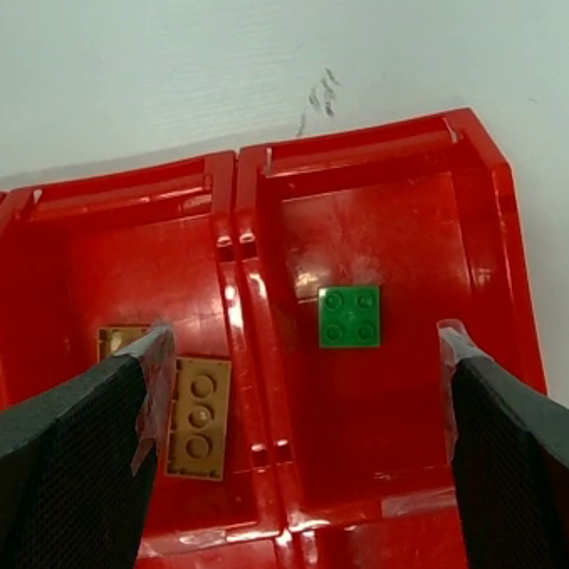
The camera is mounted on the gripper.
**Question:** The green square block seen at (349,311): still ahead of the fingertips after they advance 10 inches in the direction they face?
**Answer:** No.

